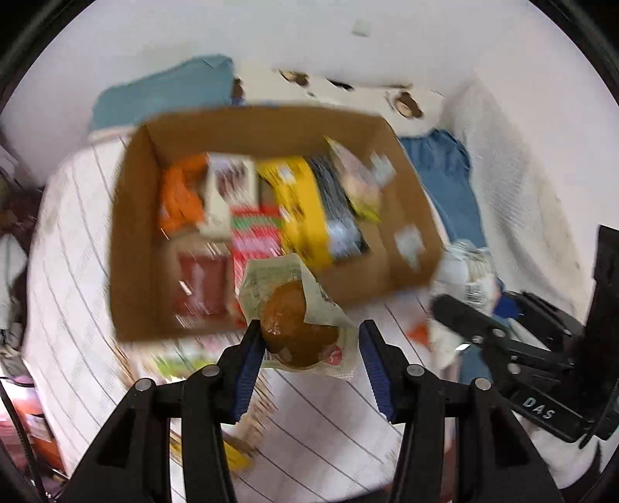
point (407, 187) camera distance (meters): 0.27
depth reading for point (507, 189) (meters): 0.78
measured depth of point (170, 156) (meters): 0.25
